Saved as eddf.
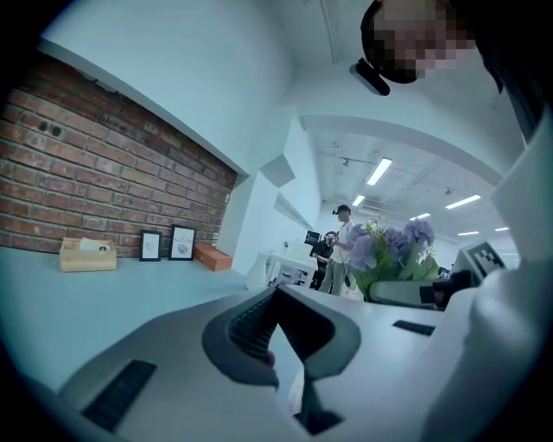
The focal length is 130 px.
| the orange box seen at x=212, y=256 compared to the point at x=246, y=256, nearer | The orange box seen at x=212, y=256 |
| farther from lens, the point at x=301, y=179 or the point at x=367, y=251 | The point at x=301, y=179 |
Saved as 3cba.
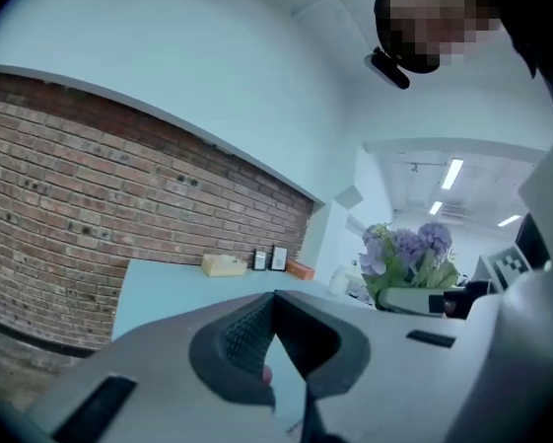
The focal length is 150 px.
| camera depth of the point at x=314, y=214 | 1.42 m |
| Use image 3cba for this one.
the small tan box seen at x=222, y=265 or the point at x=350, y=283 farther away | The point at x=350, y=283 |
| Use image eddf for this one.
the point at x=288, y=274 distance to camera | 2.65 m |
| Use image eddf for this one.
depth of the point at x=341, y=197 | 4.81 m |
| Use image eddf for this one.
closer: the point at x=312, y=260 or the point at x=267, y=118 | The point at x=267, y=118 |
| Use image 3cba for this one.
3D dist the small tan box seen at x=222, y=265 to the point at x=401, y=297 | 0.76 m |
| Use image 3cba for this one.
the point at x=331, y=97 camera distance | 1.20 m |
